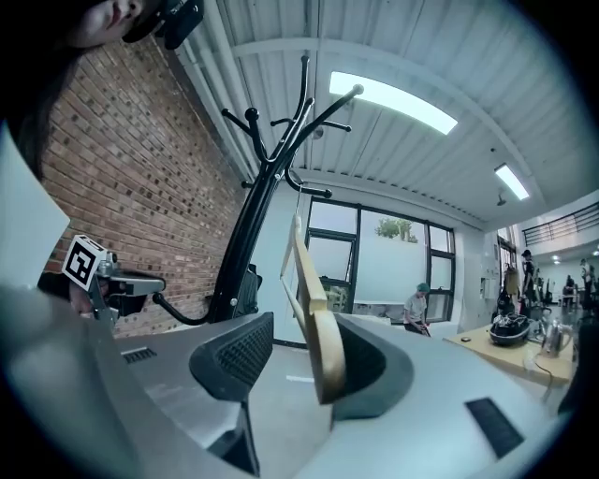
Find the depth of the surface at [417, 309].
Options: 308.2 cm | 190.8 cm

190.8 cm

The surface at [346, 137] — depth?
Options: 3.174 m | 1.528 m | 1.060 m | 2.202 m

1.528 m

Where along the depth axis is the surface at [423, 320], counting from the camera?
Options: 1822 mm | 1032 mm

1822 mm

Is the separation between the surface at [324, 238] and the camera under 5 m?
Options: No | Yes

Yes

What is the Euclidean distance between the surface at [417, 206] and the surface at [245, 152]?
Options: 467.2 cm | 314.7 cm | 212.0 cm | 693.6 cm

314.7 cm

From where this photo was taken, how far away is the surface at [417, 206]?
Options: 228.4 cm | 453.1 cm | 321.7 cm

228.4 cm

